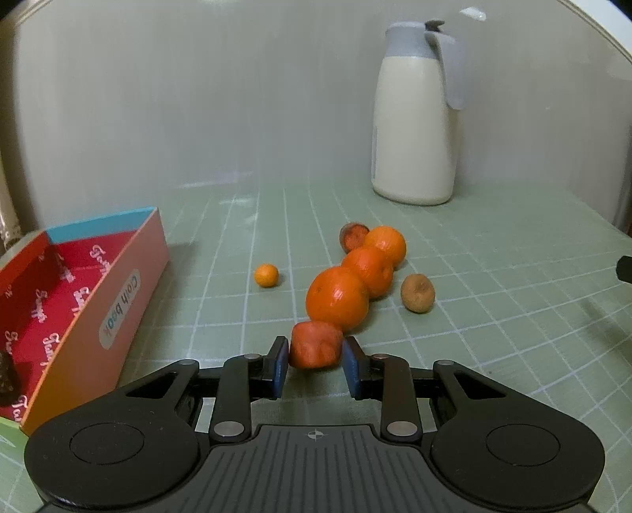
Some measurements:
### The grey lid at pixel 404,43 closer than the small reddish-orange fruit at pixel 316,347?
No

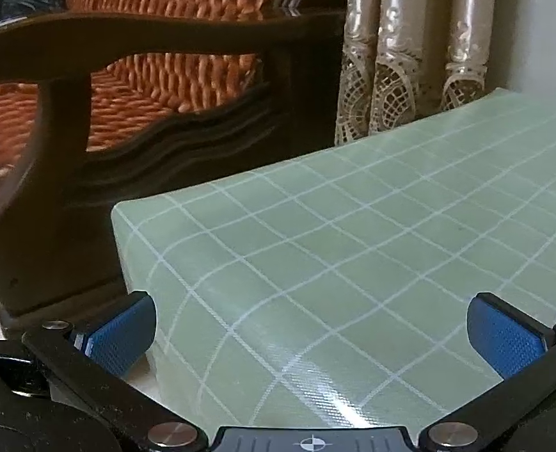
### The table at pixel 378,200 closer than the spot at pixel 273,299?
No

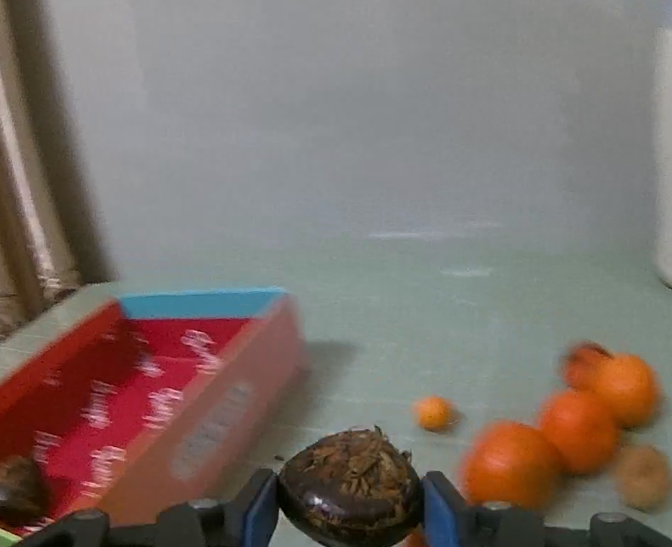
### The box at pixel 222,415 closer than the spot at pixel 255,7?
Yes

